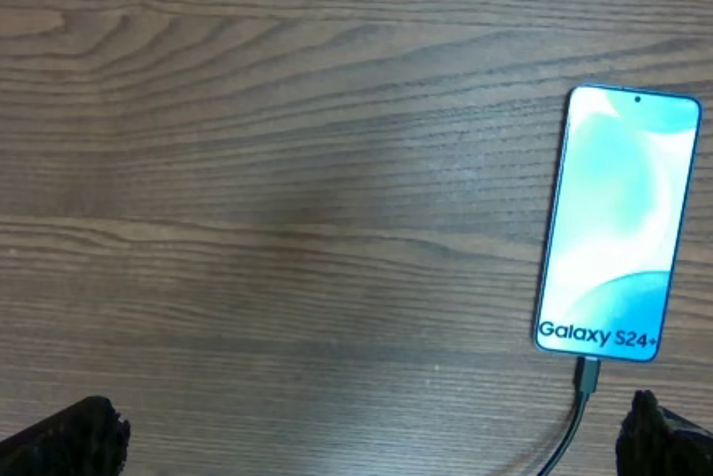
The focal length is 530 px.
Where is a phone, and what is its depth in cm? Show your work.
Location: (630, 127)
Endpoints: (595, 356), (637, 91)
Span in the image = √((637 - 595)² + (356 - 91)²) = 268 px
Real span ≈ 15.6 cm
Distance from the camera = focal length × real span / span in the image = 530 × 15.6 / 268 = 30.9 cm
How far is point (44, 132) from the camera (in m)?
0.319
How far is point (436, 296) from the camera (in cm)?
32.4
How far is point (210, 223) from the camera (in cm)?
32.2
